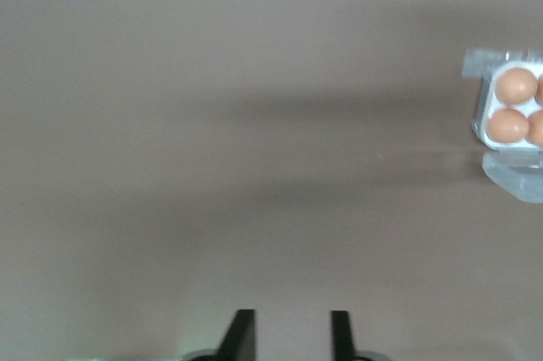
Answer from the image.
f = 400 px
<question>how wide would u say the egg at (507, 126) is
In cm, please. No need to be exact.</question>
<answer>5cm</answer>
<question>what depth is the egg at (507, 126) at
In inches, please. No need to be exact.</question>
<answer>18in</answer>
